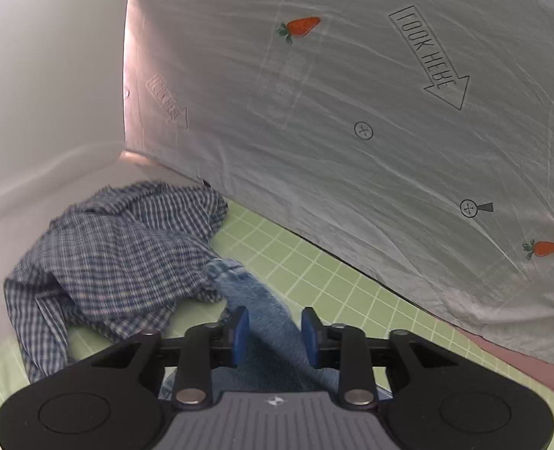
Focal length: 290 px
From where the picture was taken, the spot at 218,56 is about 43.0 cm away.
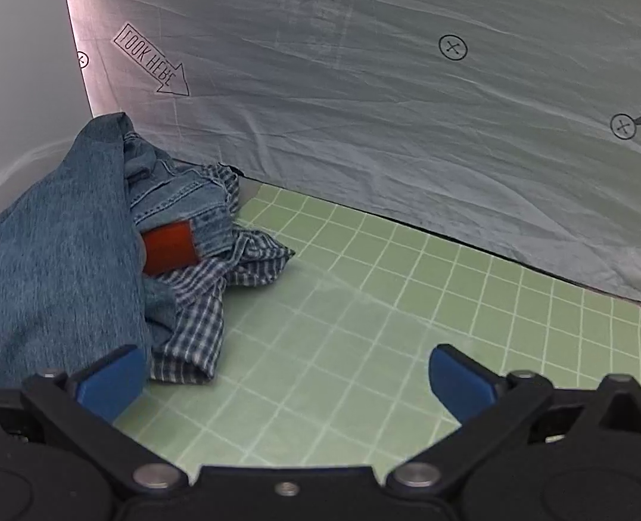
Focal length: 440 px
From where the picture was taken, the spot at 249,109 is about 53.8 cm away.
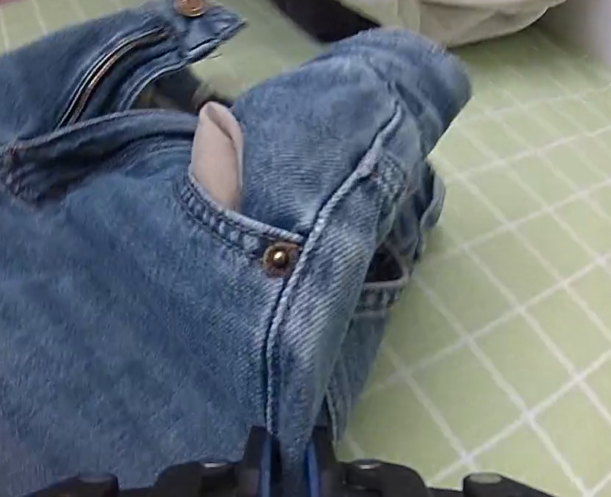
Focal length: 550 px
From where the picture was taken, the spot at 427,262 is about 27.3 cm away.
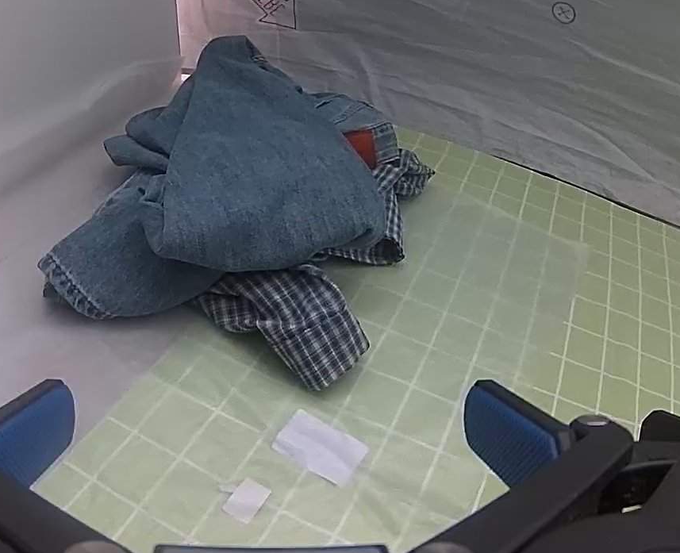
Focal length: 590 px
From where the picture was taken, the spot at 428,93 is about 74.8 cm away.
